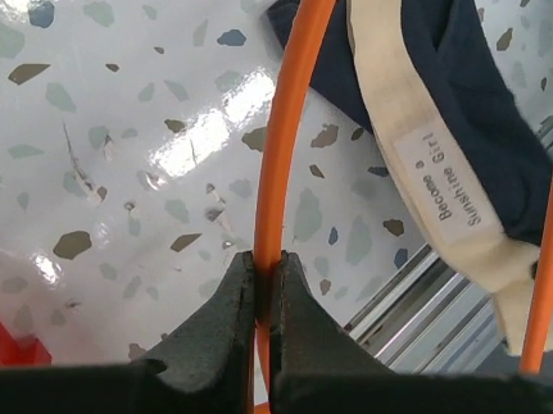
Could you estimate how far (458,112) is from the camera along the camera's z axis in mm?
302

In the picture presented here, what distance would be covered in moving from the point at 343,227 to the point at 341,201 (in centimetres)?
1.8

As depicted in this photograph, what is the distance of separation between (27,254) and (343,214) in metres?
0.184

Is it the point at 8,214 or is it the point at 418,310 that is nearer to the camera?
the point at 8,214

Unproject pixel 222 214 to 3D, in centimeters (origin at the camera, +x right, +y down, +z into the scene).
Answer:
(-3.1, 0.4, 29.5)

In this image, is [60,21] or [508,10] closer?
[60,21]

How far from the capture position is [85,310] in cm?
28.0

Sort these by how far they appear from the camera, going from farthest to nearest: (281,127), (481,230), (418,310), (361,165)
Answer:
(418,310) → (361,165) → (481,230) → (281,127)

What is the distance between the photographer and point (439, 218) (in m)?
0.292

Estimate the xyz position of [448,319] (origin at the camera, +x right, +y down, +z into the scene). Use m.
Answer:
(0.134, 0.088, 0.388)

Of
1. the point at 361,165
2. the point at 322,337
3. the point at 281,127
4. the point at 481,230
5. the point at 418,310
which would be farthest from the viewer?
the point at 418,310

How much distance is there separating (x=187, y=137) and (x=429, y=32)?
161 mm

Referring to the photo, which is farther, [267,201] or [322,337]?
[267,201]

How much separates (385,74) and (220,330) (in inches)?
9.36

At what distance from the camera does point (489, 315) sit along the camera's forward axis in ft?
1.328

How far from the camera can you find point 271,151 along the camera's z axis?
0.115m

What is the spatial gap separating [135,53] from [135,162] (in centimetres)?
5.7

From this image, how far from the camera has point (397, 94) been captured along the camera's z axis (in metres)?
0.293

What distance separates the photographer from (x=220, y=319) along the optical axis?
0.094 meters

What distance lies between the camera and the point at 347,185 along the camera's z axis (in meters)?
0.322

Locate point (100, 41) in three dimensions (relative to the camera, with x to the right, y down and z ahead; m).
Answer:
(-0.087, -0.082, 0.246)

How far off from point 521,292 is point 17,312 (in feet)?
0.912

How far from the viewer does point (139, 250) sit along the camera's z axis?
0.282m
